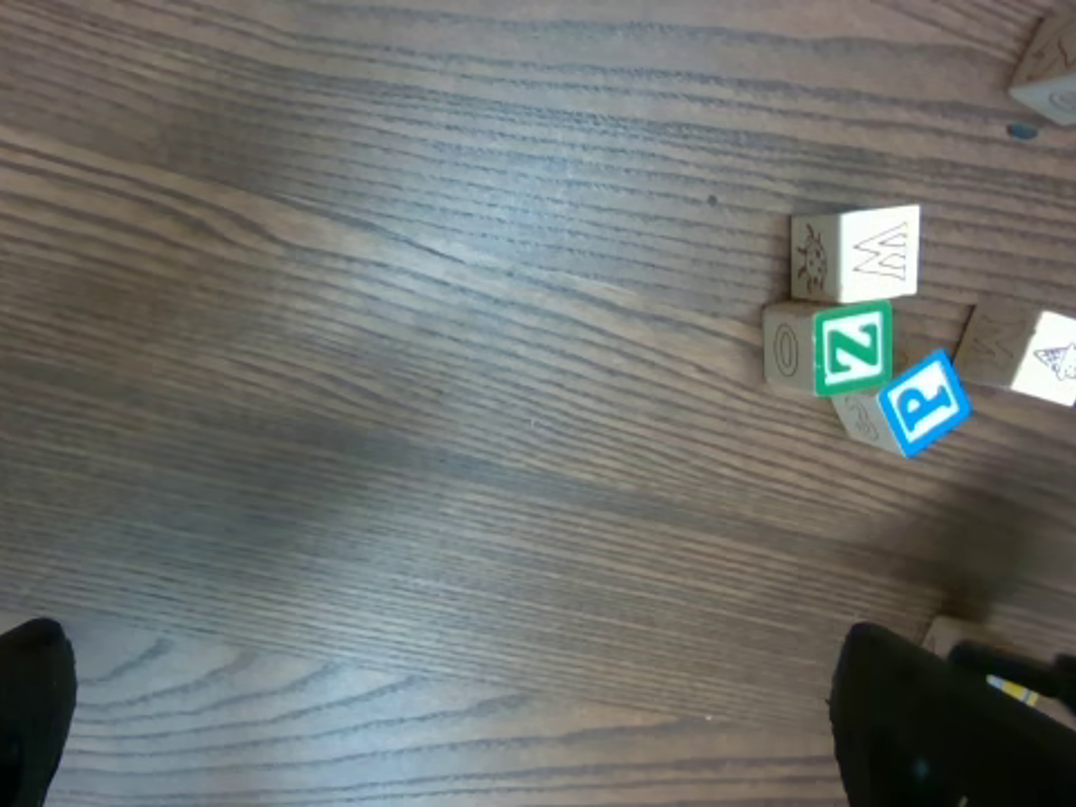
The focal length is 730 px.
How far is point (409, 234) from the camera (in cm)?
24.8
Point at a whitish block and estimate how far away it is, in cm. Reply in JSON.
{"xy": [1030, 348], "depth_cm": 26.1}
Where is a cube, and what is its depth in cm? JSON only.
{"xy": [855, 247], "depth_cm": 24.3}
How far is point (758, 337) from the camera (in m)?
0.276
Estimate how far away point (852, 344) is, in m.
0.250
